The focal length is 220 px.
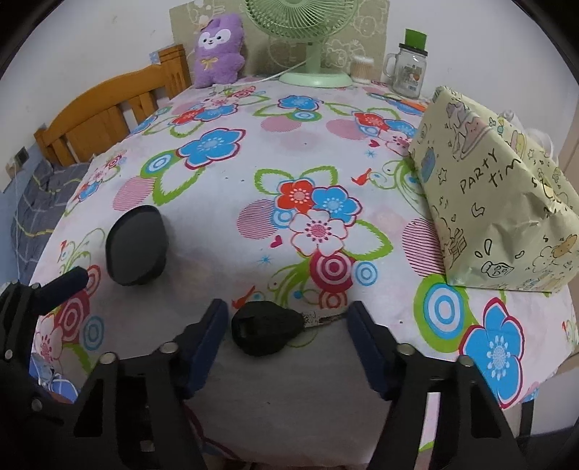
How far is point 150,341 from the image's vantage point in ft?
0.36

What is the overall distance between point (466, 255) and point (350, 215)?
91 millimetres

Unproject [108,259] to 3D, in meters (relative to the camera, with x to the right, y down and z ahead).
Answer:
(-0.134, 0.008, 0.126)

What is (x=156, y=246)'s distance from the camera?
13.1cm

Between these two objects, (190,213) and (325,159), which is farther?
(325,159)

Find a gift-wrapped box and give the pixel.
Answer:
(498,203)

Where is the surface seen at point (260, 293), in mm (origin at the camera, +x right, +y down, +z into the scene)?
(-16, 27, 130)

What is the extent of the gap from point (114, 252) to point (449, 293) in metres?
0.25

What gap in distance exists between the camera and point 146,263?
0.12 m

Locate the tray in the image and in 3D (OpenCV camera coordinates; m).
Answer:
(135,246), at (-0.109, -0.001, 0.133)

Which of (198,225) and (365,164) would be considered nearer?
(198,225)

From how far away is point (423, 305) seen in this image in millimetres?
121

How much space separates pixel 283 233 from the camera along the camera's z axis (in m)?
0.16

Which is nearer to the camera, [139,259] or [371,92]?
[139,259]

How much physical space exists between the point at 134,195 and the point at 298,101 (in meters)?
0.29

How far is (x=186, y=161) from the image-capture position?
21.7 centimetres

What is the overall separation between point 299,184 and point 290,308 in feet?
0.35

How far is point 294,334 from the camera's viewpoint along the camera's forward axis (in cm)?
11.2

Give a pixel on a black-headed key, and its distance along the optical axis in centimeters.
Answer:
(264,329), 10.9 centimeters

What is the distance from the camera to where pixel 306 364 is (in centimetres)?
10.6
